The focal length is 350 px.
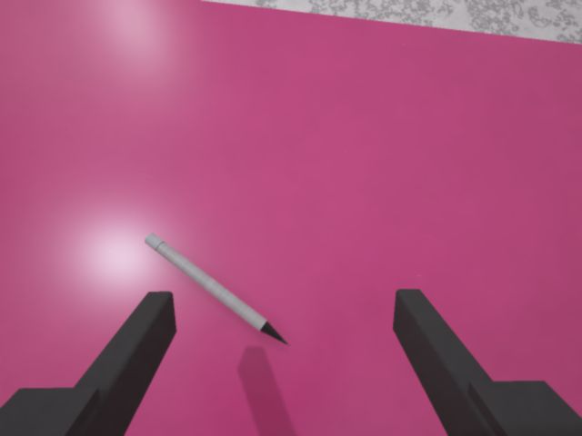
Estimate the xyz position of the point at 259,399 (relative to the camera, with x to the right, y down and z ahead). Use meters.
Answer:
(-0.021, 0.122, 0.235)

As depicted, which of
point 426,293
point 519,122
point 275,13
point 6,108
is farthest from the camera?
point 275,13

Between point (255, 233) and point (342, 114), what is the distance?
0.450 feet

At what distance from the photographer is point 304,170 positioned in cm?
29.6

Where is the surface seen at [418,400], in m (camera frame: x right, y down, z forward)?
(0.088, 0.126, 0.242)

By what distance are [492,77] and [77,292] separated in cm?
41.2

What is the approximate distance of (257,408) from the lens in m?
0.23

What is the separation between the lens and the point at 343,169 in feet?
0.98

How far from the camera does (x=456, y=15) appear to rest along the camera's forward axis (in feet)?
4.38

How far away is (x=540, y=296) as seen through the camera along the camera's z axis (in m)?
0.27

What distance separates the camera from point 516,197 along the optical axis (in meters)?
0.30

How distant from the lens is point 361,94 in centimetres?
32.7

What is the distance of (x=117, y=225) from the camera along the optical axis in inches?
10.54

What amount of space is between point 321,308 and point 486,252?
14.3cm

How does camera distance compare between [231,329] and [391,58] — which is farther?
[391,58]

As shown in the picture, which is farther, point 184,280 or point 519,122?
point 519,122

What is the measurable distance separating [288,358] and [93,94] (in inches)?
10.79

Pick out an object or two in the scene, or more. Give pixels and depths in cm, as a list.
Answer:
- pen [212, 286]: 24.8 cm
